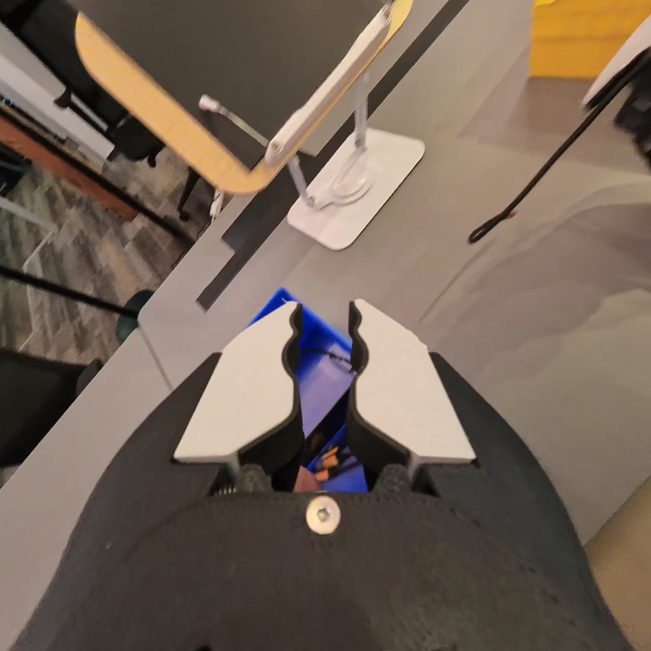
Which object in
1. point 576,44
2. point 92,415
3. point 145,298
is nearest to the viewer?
point 576,44

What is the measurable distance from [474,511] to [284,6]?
46.4 cm

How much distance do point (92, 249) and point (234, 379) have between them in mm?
3314

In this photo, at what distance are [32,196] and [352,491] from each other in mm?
6003

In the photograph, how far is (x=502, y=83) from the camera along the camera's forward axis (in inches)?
16.57

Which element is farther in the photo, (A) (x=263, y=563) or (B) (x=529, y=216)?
(B) (x=529, y=216)

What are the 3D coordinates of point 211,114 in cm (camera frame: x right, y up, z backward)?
(-12.9, 23.8, -30.8)

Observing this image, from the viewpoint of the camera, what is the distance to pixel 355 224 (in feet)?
1.474

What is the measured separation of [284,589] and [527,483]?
5.2 centimetres

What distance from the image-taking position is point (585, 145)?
34.0cm

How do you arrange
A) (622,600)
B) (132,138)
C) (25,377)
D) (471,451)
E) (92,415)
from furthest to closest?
1. (132,138)
2. (25,377)
3. (92,415)
4. (622,600)
5. (471,451)

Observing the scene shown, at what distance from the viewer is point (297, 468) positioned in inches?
12.12

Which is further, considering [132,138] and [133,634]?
[132,138]

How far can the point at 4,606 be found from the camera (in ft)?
1.732

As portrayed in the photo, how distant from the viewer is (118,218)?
2.504 m

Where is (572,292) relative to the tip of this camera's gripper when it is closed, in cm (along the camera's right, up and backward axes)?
(26.8, 2.6, -15.4)

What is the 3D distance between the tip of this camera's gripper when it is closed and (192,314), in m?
0.493

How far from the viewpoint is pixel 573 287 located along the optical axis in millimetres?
298

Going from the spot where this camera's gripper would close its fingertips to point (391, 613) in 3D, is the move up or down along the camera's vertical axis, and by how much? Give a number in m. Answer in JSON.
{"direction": "down", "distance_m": 0.051}

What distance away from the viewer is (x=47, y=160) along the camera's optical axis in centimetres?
184.6

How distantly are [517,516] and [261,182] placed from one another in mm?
368

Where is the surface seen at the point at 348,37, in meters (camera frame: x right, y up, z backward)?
(0.026, 0.330, -0.312)

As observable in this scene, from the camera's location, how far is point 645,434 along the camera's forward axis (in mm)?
241

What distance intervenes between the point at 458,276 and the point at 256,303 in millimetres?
327

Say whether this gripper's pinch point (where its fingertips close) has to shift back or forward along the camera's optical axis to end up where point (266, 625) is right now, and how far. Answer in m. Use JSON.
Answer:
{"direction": "back", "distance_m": 0.105}

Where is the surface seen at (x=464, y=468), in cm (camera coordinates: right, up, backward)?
(3.1, -3.2, -6.0)
